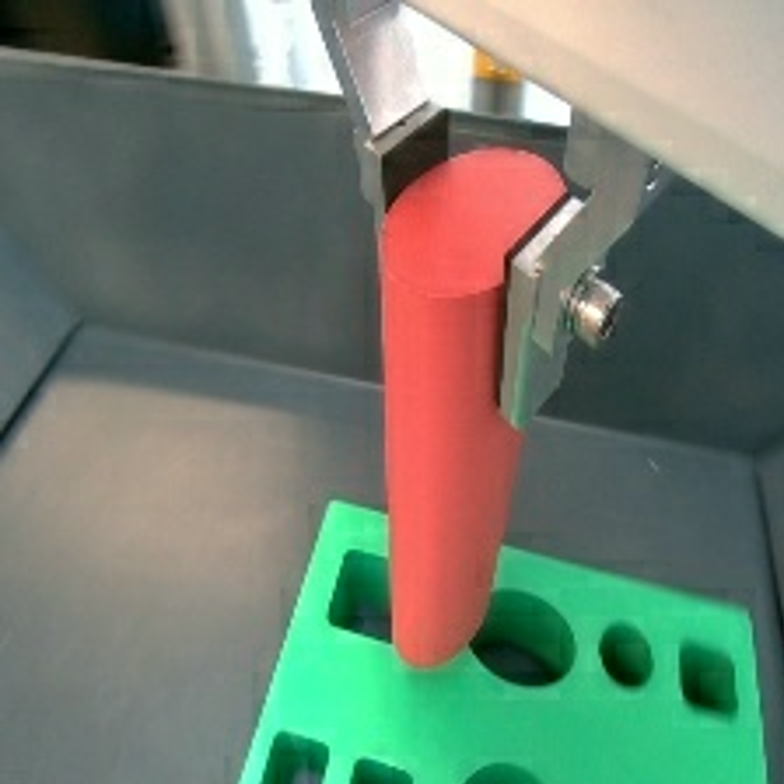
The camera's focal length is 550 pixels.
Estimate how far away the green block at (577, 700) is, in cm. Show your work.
Physical span ≈ 23.6 cm
Edge pixels: (267, 700), (757, 700)
Span in pixels = 757 - 267 = 490 px
Distance from the camera = focal length × physical span / span in pixels = 550 × 23.6 / 490 = 26.5 cm
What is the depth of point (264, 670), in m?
0.316
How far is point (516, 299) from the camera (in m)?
0.116
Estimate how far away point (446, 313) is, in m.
0.116
